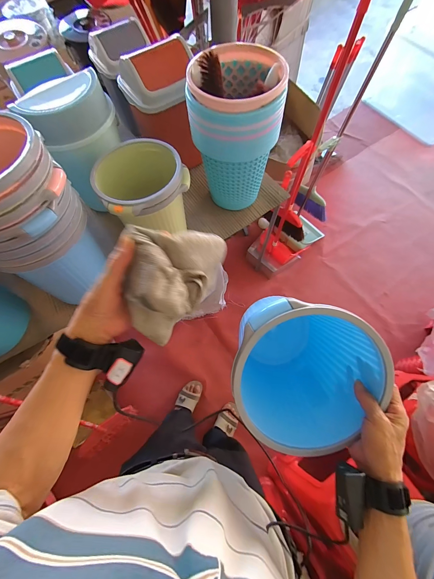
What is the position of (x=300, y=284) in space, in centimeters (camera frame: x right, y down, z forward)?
(49.3, -2.8, 151.6)

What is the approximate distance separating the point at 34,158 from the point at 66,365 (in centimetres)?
40.4

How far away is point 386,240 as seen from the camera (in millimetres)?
1538

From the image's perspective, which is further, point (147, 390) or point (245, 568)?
point (147, 390)

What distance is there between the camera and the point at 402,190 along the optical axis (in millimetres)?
1748

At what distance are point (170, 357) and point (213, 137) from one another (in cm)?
113.7

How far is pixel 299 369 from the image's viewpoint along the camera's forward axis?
616 mm

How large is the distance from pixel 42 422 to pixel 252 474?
51.3 centimetres

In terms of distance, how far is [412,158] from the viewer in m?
1.81

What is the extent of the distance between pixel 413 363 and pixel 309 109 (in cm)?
139.3

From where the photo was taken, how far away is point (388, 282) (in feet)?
4.89

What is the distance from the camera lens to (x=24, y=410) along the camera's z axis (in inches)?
12.36

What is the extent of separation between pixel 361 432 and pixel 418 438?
68.2 cm

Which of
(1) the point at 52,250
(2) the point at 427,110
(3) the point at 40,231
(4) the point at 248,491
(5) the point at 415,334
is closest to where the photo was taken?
(4) the point at 248,491

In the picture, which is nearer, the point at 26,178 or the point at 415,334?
the point at 26,178

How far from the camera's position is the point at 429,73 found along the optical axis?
6.200 ft

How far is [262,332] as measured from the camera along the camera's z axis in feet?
1.24

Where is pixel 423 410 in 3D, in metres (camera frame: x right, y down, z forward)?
(0.636, 0.374, 0.791)

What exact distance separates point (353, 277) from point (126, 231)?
5.353 ft

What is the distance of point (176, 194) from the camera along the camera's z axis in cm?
68.0

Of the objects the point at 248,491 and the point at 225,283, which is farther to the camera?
the point at 225,283

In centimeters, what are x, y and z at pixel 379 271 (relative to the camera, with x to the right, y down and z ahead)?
(97.3, -10.9, 153.2)

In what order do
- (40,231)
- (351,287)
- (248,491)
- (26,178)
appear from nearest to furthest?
(248,491) → (26,178) → (40,231) → (351,287)
